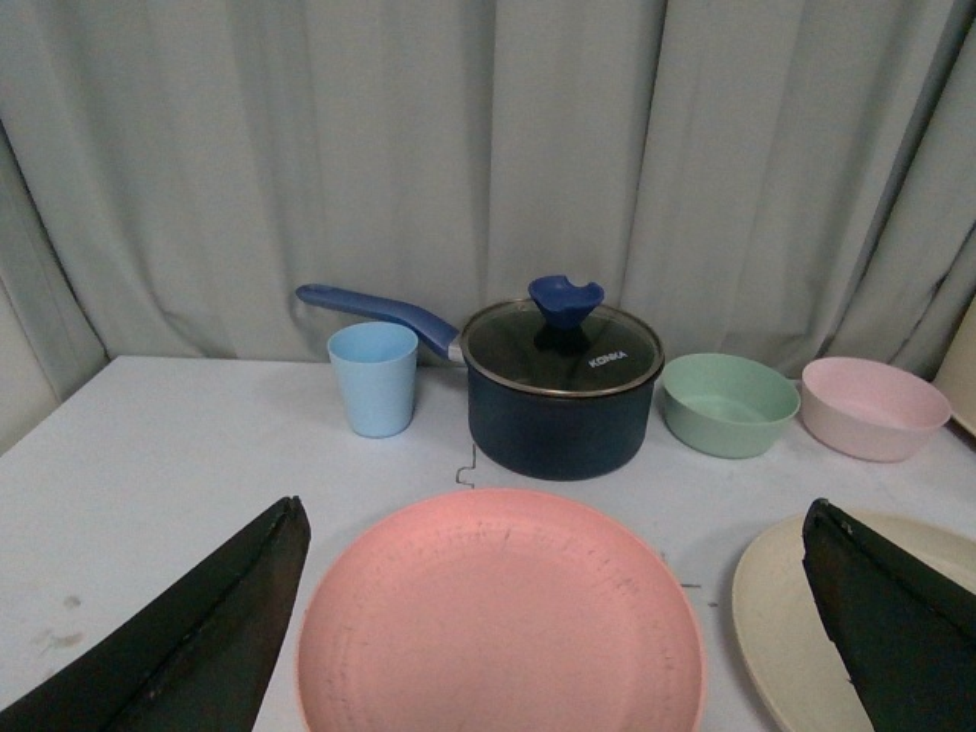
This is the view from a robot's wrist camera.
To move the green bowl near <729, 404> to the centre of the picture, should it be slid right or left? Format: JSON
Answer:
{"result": "left"}
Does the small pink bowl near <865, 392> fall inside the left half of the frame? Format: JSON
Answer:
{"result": "no"}
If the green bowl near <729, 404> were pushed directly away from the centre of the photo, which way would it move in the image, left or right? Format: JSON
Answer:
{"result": "right"}
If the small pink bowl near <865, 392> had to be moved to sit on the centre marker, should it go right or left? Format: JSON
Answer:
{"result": "left"}
